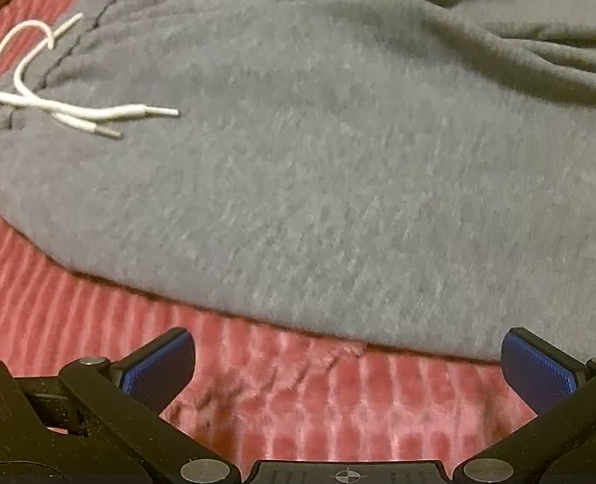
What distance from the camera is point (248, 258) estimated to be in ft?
0.780

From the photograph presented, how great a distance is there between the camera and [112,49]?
33.0 centimetres

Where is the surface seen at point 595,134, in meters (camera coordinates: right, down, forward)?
(0.188, -0.068, 0.260)

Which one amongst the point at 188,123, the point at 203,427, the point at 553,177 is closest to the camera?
the point at 203,427

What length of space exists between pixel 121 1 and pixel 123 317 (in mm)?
308

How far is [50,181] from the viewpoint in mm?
277

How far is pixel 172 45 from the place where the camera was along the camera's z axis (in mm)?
319

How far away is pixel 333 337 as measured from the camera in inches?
8.59

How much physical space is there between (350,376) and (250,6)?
0.875ft

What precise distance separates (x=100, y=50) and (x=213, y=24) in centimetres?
9.4

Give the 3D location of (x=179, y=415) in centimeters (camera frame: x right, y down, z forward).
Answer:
(-5.6, 8.0, 20.9)

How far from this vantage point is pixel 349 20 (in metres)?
0.308

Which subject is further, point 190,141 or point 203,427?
point 190,141

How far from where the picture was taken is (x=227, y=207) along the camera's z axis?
0.256 m

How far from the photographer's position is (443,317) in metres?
0.213

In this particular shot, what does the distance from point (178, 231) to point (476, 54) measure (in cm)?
21.4

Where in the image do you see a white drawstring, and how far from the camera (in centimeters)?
(87, 112), 30.8 centimeters

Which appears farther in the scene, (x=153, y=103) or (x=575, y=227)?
(x=153, y=103)
